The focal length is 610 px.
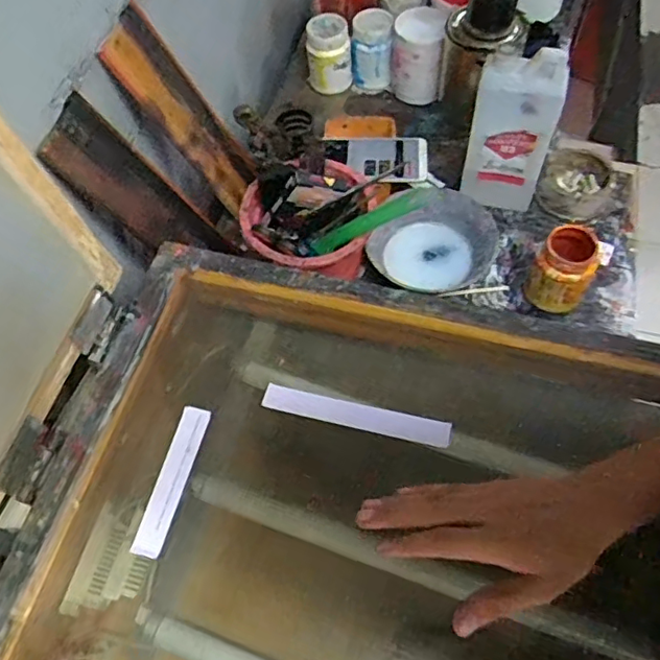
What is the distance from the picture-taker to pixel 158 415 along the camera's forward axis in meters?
0.67

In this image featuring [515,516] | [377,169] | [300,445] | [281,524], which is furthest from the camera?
[377,169]

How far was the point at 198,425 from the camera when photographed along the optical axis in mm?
533

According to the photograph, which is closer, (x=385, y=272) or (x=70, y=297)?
(x=70, y=297)

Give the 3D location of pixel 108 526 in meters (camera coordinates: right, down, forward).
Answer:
(-0.214, 0.190, 0.587)

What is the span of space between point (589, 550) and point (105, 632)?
445mm

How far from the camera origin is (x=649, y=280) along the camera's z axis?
5.695 feet

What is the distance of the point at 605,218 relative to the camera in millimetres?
795

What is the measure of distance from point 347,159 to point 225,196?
18.1 centimetres

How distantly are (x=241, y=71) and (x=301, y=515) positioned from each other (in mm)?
888

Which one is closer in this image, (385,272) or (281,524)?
(281,524)

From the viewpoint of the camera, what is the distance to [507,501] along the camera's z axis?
446mm

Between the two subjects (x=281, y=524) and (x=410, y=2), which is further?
(x=410, y=2)

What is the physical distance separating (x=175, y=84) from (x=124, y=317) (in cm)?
31.8

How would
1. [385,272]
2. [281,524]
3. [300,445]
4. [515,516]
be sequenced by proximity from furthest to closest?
[385,272] > [300,445] > [281,524] > [515,516]

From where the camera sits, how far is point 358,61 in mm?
936

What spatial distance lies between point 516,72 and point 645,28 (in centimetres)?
186.7

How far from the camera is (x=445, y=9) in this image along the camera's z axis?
2.783 ft

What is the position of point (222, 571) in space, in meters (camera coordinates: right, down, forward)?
(-0.105, 0.237, 0.596)

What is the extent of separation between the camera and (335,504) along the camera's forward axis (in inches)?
24.37

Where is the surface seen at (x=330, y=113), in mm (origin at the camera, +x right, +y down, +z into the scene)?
(1, -368, 1026)

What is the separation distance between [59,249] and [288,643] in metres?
0.41

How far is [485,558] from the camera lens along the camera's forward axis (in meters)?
0.43
